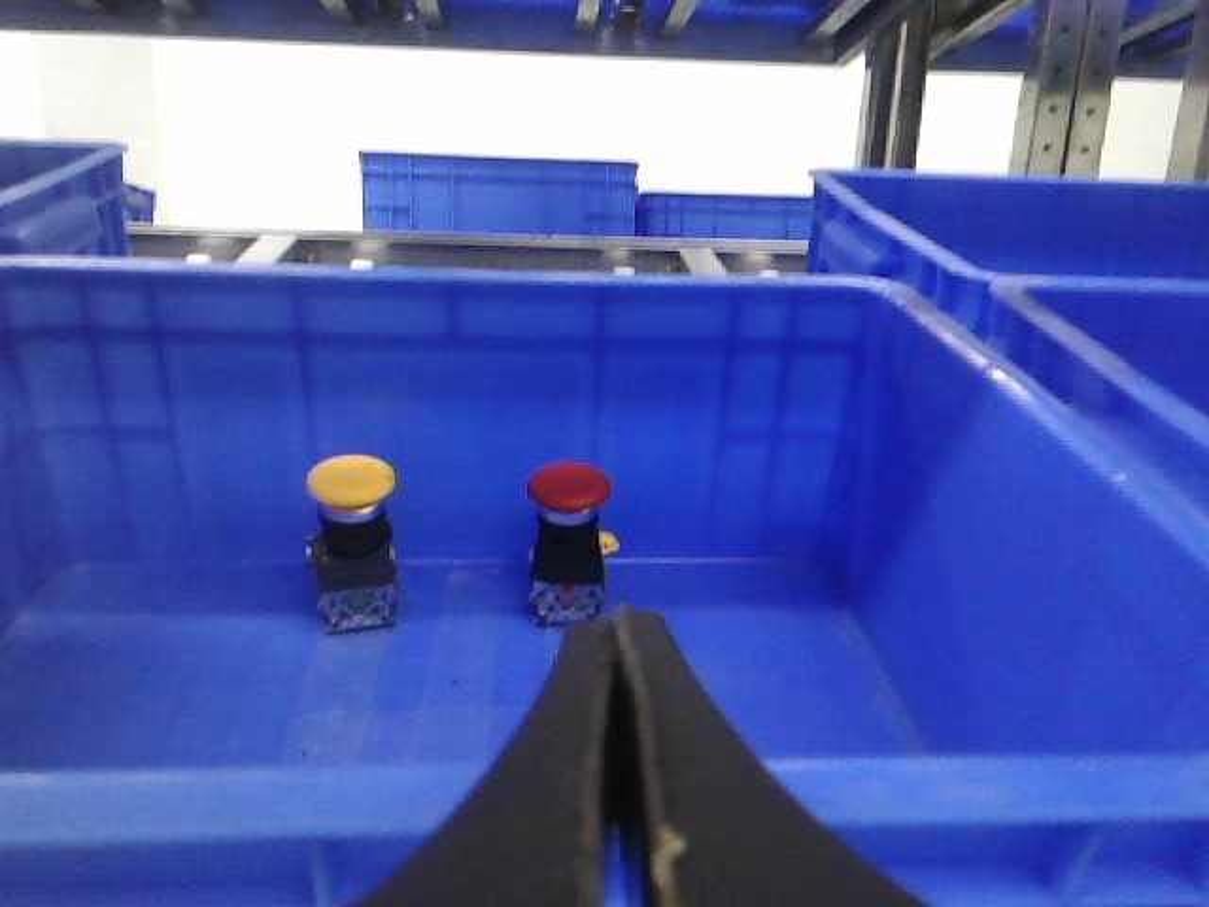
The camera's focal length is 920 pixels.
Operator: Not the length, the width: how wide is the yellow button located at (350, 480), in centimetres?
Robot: roughly 3.7 cm
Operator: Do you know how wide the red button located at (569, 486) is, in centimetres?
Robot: roughly 3.6 cm
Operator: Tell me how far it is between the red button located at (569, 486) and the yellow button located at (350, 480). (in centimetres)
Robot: roughly 9.5 cm
